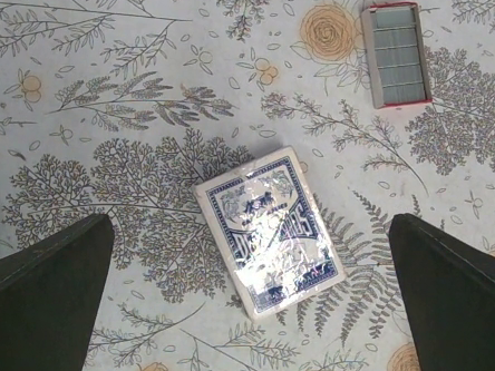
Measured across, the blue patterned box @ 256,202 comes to 6.3 centimetres.
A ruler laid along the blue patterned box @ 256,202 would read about 8.9 centimetres.
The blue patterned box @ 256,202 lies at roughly 29.0 centimetres from the camera.
